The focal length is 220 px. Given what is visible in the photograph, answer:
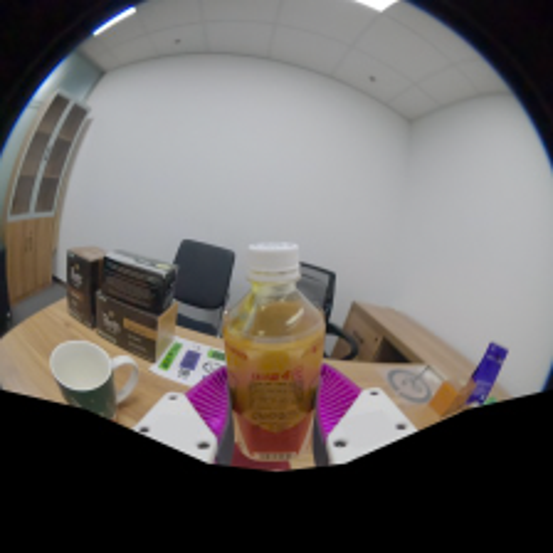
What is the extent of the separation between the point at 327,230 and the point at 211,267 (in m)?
0.862

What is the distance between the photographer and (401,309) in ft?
4.644

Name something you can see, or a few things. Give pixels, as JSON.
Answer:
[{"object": "purple container", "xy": [487, 371]}, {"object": "small pale cup", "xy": [85, 374]}, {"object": "wooden table", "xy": [35, 361]}, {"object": "clear plastic bottle", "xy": [272, 361]}]

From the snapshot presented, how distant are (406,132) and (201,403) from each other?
2.361 meters

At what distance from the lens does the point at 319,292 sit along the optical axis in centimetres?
119.8

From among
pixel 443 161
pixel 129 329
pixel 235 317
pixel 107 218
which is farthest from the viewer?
pixel 107 218

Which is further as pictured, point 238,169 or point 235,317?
point 238,169

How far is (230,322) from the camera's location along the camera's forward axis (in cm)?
10.1

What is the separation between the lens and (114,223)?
1280 millimetres

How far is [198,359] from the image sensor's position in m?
0.377

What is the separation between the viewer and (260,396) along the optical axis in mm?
95

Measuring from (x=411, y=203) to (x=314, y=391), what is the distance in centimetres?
188.9

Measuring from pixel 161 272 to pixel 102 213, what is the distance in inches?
64.54

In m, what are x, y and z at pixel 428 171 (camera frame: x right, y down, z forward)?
(1.224, -0.844, 1.269)

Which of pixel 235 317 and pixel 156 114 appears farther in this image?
pixel 156 114

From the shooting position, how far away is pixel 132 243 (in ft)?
4.397

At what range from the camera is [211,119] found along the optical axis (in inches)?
48.48

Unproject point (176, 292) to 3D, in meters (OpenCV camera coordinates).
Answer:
(-0.617, 0.105, 1.211)
